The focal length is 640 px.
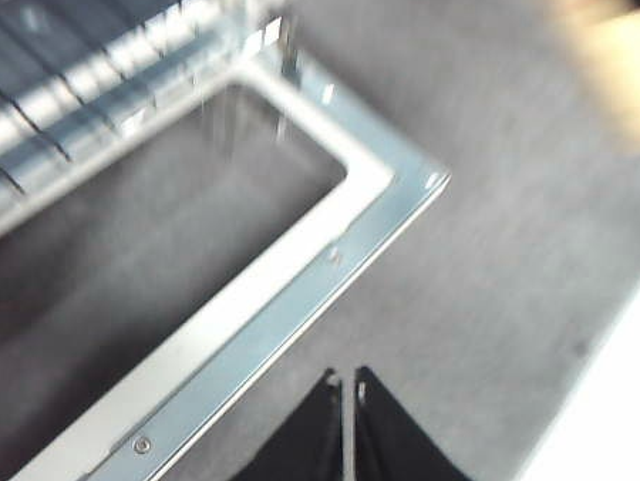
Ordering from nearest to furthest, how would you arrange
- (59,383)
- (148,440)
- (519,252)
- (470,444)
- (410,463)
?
(410,463)
(148,440)
(59,383)
(470,444)
(519,252)

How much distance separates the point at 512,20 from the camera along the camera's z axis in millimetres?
495

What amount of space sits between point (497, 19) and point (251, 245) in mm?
279

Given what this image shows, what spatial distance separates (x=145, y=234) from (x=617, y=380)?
0.277 metres

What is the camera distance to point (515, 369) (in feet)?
1.170

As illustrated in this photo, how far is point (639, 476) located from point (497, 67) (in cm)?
28.6

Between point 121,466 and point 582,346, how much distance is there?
10.13 inches

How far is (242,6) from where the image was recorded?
38.9 centimetres

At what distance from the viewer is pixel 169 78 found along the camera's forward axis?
1.207 feet

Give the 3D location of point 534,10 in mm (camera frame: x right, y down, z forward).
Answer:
(170, -183, 506)

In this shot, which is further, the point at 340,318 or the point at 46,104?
the point at 340,318

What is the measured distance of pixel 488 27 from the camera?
48.6 cm

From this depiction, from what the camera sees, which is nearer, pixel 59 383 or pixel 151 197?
pixel 59 383

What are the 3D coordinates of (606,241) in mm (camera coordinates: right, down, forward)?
(185, 0, 411)

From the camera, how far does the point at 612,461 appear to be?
0.340 meters

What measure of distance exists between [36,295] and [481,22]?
0.364 metres

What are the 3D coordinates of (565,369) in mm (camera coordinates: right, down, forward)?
(139, 73, 362)

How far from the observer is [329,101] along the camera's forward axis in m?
0.369

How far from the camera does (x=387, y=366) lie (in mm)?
344

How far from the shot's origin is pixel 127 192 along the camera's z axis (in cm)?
36.2

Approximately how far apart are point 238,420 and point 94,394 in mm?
68

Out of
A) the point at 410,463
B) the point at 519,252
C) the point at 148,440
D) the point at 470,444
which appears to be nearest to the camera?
the point at 410,463

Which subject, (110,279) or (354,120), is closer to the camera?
(110,279)
